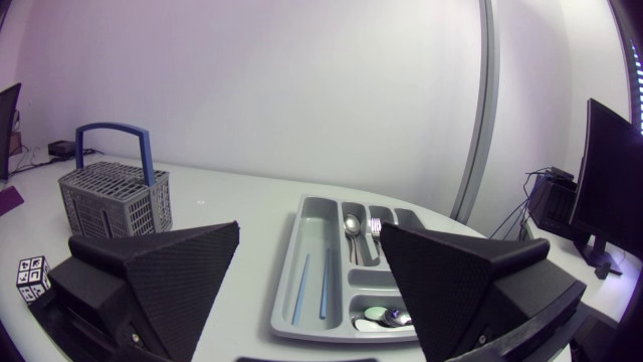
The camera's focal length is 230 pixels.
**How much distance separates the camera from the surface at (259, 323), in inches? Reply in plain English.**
The surface at (259, 323) lies at roughly 9.3 in from the camera.

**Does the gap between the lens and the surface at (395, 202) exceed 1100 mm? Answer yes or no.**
no

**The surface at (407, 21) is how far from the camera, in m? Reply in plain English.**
In camera coordinates, the surface at (407, 21) has a depth of 0.668 m.

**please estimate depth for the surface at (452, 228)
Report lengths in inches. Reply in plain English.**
The depth of the surface at (452, 228) is 22.0 in.

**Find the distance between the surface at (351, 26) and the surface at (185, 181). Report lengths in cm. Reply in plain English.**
As the crow flies, the surface at (351, 26) to the surface at (185, 181) is 75.6 cm.

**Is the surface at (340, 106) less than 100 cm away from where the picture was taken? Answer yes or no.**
yes

